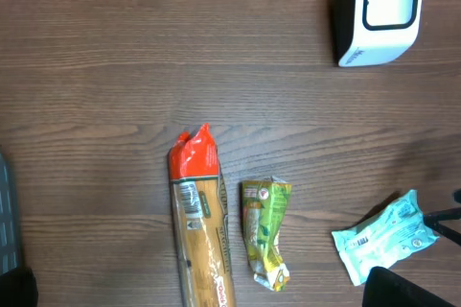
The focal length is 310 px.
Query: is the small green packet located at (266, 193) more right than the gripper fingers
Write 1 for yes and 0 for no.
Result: 1
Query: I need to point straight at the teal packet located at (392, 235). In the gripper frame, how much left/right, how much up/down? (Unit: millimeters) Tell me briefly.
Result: Shift 264 millimeters to the right and 185 millimeters down.
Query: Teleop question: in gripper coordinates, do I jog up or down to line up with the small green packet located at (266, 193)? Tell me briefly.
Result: Go down.
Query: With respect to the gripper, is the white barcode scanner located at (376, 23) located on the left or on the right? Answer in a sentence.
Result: In this image, the white barcode scanner located at (376, 23) sits on the gripper's right.
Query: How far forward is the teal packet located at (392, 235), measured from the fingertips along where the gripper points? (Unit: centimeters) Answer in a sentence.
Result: Along the gripper's pointing direction, the teal packet located at (392, 235) lies ahead of the fingertips by 26.7 centimeters.
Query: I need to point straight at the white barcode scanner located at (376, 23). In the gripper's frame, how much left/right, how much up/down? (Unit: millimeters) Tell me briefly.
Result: Shift 230 millimeters to the right and 71 millimeters up.
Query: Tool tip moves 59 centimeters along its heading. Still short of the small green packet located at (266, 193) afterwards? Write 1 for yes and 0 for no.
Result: 0
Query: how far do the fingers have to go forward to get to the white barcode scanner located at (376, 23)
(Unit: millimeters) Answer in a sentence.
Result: The fingertips would come level with the white barcode scanner located at (376, 23) after a forward move of 369 millimeters.
